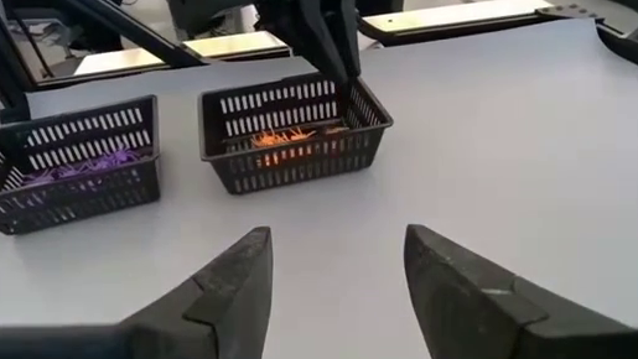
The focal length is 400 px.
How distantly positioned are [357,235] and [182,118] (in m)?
0.249

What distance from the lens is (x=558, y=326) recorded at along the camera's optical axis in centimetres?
5.9

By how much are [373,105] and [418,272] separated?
27.1 cm

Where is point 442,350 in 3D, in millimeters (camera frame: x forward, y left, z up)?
(85, -26, -36)

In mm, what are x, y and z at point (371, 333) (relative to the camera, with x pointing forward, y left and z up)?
(245, -31, -94)

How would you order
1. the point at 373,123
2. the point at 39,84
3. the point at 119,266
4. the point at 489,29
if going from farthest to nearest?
the point at 489,29, the point at 39,84, the point at 373,123, the point at 119,266

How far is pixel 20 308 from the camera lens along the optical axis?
0.870 ft

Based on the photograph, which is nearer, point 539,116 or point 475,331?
point 475,331

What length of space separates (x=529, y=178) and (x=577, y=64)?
234mm

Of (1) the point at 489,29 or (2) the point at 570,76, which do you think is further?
(1) the point at 489,29

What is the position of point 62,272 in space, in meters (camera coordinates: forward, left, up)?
(0.287, 0.191, -0.070)

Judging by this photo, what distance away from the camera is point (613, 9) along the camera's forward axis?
2.725 metres

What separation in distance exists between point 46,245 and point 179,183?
4.52 inches

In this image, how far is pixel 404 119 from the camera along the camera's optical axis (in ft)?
1.370

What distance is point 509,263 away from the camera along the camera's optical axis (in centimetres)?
28.0

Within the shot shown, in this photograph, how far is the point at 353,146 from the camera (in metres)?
0.335

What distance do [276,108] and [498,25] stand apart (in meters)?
0.360

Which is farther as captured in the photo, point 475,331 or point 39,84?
point 39,84

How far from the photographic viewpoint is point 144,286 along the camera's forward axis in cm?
27.6

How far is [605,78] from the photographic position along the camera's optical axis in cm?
45.7

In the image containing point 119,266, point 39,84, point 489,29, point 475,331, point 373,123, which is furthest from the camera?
point 489,29

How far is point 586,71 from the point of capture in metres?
0.471

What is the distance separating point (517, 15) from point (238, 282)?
0.625 metres
